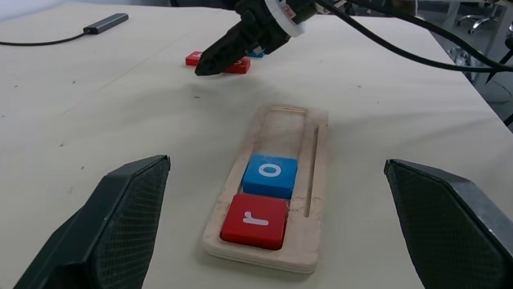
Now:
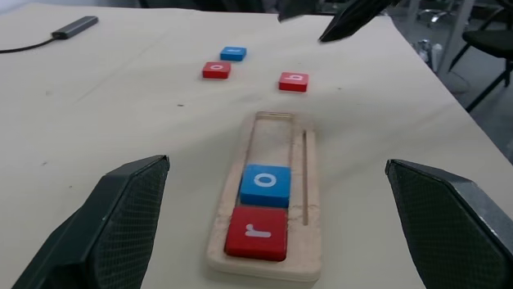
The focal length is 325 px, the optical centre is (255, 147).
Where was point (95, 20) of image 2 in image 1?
[125, 17]
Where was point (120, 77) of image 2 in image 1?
[142, 69]
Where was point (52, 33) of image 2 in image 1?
[84, 29]
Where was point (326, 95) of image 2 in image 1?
[345, 92]
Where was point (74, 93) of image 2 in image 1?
[97, 83]
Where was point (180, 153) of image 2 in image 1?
[189, 141]
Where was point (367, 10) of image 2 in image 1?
moved
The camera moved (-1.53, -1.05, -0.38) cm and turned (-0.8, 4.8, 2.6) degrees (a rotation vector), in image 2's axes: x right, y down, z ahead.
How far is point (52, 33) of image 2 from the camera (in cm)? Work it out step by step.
Match in image 1: (84, 29)
Lens distortion: small
Without the rotation = (84, 29) rotated by (0.8, -4.8, -2.6) degrees = (41, 27)
Shift in x = 41 - 52 = -11 px
Pixels from centre = 41 - 255 = -214 px
Depth = (focal length * move right - pixels from centre * move ahead) / shift = (325 * (-1.53) - (-214) * (-0.38)) / (-11) = (-497.25 - 81.32) / (-11) = -578.57 / (-11) = 52.6 cm
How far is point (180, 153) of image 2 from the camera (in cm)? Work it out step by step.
Match in image 1: (189, 141)
Lens distortion: small
Without the rotation = (189, 141) rotated by (0.8, -4.8, -2.6) degrees = (160, 140)
Shift in x = 160 - 180 = -20 px
Pixels from centre = 160 - 255 = -95 px
Depth = (focal length * move right - pixels from centre * move ahead) / shift = (325 * (-1.53) - (-95) * (-0.38)) / (-20) = (-497.25 - 36.1) / (-20) = -533.35 / (-20) = 26.7 cm
